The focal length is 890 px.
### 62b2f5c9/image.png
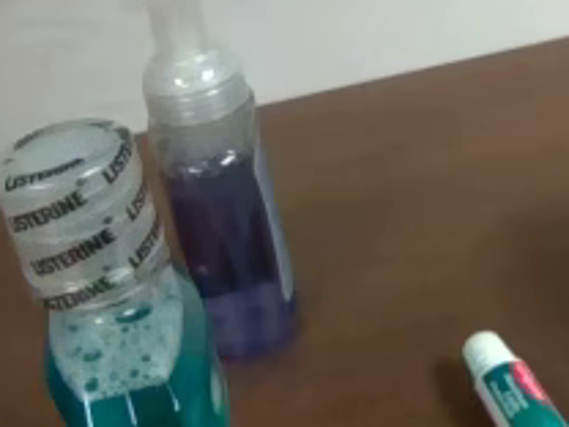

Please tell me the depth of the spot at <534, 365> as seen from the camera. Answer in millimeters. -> About 352 millimeters.
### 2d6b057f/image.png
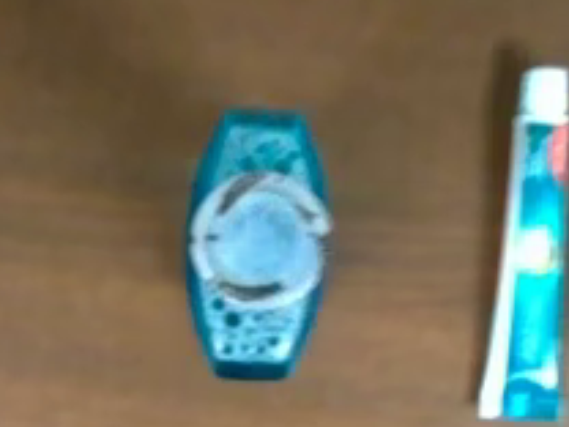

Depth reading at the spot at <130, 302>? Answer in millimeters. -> About 362 millimeters.
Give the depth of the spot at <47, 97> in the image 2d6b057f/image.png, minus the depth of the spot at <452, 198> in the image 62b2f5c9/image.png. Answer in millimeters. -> -108 millimeters.
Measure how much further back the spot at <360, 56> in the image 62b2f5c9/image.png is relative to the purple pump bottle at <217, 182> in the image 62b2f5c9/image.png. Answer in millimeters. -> About 268 millimeters.
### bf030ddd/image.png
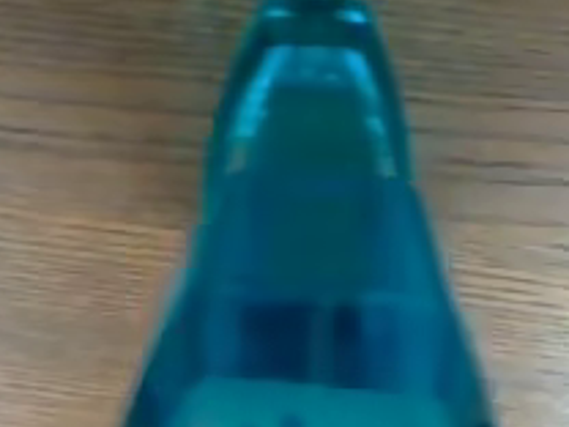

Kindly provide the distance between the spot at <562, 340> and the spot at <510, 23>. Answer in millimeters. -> About 80 millimeters.
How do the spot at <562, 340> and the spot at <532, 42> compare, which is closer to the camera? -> The spot at <532, 42>.
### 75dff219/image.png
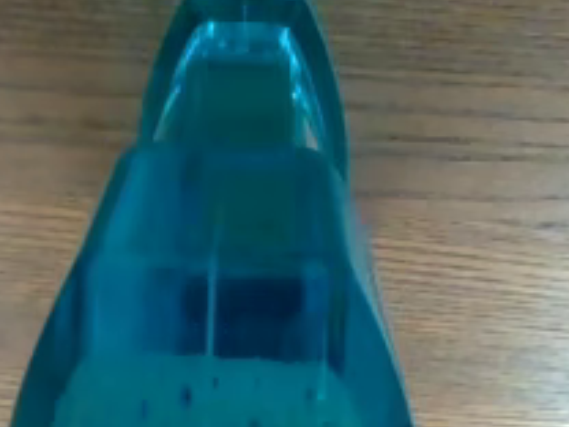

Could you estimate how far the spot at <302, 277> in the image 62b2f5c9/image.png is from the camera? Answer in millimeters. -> About 436 millimeters.
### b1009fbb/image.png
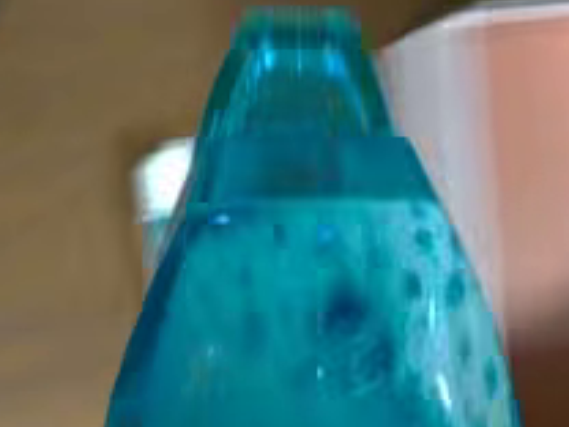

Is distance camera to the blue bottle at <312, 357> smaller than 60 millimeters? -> No.
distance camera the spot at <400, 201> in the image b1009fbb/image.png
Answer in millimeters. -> About 81 millimeters.
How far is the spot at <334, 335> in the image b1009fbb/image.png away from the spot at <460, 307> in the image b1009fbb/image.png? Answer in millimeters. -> About 14 millimeters.
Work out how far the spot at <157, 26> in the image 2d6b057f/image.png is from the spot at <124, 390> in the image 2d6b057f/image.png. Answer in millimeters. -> About 149 millimeters.
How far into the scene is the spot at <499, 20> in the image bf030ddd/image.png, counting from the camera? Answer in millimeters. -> About 184 millimeters.
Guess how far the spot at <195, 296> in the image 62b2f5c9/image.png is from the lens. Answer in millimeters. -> About 215 millimeters.
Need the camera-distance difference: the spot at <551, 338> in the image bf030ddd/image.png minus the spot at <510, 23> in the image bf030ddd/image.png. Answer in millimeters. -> About 31 millimeters.
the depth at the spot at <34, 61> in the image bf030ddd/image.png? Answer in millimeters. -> About 192 millimeters.
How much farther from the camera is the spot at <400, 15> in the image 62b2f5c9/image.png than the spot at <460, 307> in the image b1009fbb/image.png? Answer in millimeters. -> 534 millimeters.
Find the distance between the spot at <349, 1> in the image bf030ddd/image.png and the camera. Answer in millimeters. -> About 183 millimeters.
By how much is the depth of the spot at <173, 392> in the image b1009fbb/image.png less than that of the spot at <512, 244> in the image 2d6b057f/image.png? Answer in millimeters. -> 287 millimeters.
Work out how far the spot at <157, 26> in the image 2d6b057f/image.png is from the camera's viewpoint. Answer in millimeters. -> About 367 millimeters.
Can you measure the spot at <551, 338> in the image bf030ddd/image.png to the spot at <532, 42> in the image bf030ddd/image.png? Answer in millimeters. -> About 74 millimeters.
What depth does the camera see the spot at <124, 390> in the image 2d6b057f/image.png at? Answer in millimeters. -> About 361 millimeters.
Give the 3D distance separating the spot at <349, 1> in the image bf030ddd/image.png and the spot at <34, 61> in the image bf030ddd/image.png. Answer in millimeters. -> About 68 millimeters.
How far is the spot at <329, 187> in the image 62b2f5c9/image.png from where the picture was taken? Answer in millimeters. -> About 507 millimeters.
